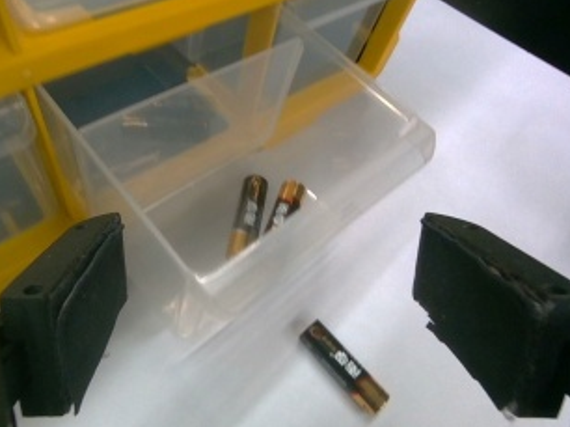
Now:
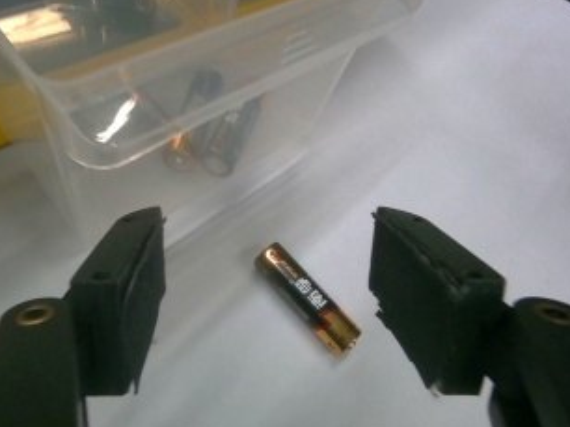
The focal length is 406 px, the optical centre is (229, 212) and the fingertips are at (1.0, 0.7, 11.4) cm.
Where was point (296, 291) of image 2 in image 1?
[336, 362]
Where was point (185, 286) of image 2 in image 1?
[243, 358]
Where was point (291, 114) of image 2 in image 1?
[322, 207]
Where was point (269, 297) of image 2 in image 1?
[311, 364]
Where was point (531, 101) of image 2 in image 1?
[526, 171]
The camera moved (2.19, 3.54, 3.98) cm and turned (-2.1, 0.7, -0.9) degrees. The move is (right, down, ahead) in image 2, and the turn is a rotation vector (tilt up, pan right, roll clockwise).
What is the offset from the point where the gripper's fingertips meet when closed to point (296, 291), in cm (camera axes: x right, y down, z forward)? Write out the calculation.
In image 1: (336, 362)
Lens distortion: small
Corrected for the turn = (336, 362) rotated by (2.1, -0.7, 0.9) degrees = (327, 346)
Disparity in y = 346 − 291 = 55 px
Pixels from centre = 346 − 212 = 134 px
Depth = (focal length × move down − pixels from centre × move ahead) / disparity = (406 × 3.54 − 134 × 3.98) / 55 = (1437.24 − 533.32) / 55 = 903.92 / 55 = 16.4 cm
Right of the camera = (x − centre x) × depth / focal length = (296 − 229) × 16.4 / 406 = 2.7 cm
Down from the camera = (y − centre y) × depth / focal length = (291 − 212) × 16.4 / 406 = 3.2 cm
From the fingertips = (right, down, depth) − fingertips = (2.7, 3.2, 16.4) − (1.0, 0.7, 11.4) = (1.7, 2.5, 5.0) cm
If I closed now, would that point be between the fingertips? no
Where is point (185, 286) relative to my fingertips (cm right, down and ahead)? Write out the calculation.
In image 1: (243, 358)
Lens distortion: small
Corrected for the turn = (243, 358) rotated by (2.1, -0.7, 0.9) degrees = (236, 342)
Disparity in y = 342 − 286 = 56 px
Pixels from centre = 342 − 212 = 130 px
Depth = (focal length × move down − pixels from centre × move ahead) / disparity = (406 × 3.54 − 130 × 3.98) / 56 = (1437.24 − 517.4) / 56 = 919.84 / 56 = 16.4 cm
Right of the camera = (x − centre x) × depth / focal length = (185 − 229) × 16.4 / 406 = -1.8 cm
Down from the camera = (y − centre y) × depth / focal length = (286 − 212) × 16.4 / 406 = 3.0 cm
From the fingertips = (right, down, depth) − fingertips = (-1.8, 3.0, 16.4) − (1.0, 0.7, 11.4) = (-2.8, 2.3, 5.0) cm
If I closed now, would that point be between the fingertips? no
